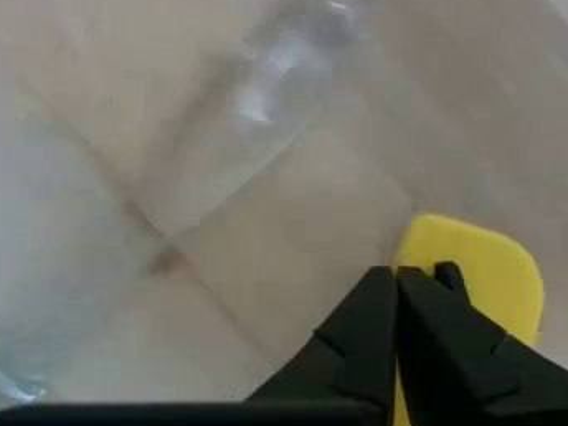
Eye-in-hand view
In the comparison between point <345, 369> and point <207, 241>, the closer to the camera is point <345, 369>.
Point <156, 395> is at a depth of 12.7 cm.
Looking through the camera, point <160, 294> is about 12.4 cm away.
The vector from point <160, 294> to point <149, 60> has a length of 5.0 cm.
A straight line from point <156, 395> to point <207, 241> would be 3.8 cm long.
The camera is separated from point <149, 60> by 11.6 cm.
